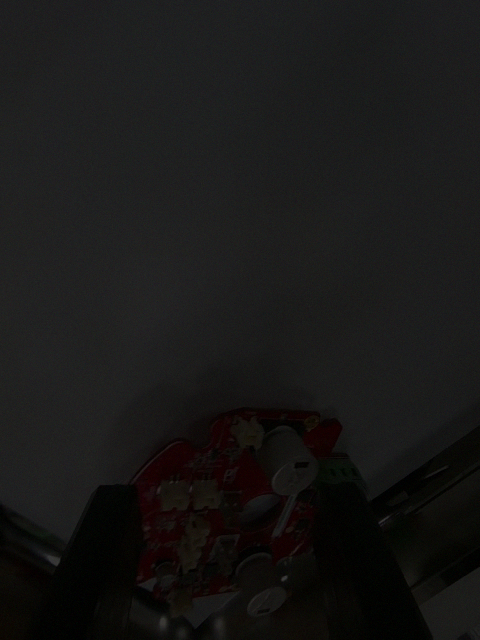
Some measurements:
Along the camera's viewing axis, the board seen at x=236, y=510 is 13.9 centimeters out.
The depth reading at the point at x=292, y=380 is 13.5 centimeters.
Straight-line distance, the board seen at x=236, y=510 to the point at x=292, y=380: 5.1 centimeters.
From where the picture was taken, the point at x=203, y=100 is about 10.1 centimeters away.
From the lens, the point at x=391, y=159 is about 11.3 centimeters away.
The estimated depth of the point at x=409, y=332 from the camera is 13.6 centimeters.
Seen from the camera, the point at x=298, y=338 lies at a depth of 13.0 centimeters.
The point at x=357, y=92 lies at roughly 10.6 centimeters from the camera.
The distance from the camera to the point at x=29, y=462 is 13.1 centimeters.
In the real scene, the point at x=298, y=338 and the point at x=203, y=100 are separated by 7.6 centimeters, point to point.
